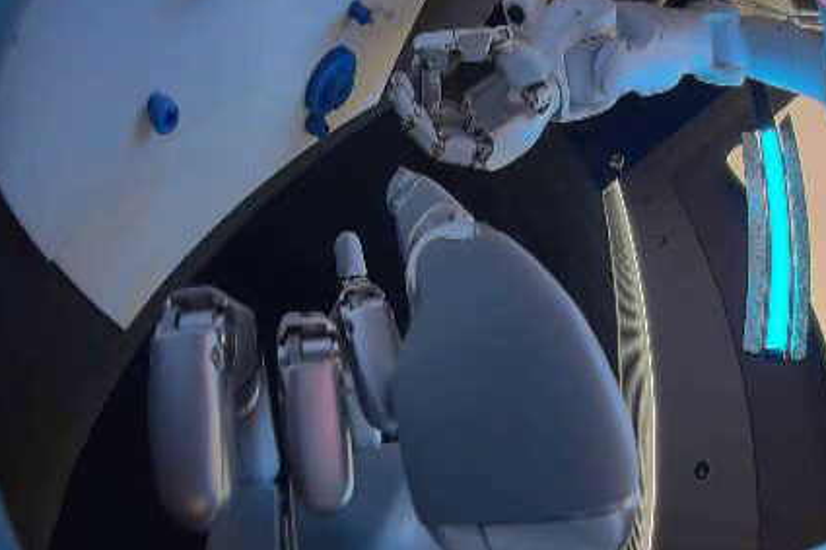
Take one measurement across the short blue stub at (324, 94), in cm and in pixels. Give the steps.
Physical size ≈ 7.5 cm
Edge pixels: (307, 129), (347, 49)
Size in pixels = sqrt((347 - 307)^2 + (129 - 49)^2) = 89 px
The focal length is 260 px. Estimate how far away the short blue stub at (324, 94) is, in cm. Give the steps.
Depth = focal length * physical size / size in pixels = 260 * 7.5 / 89 = 21.9 cm
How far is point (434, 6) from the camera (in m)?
0.300
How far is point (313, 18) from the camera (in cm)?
14.4
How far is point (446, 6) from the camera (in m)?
0.318
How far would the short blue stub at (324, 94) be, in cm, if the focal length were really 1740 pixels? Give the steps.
Depth = focal length * physical size / size in pixels = 1740 * 7.5 / 89 = 146.6 cm
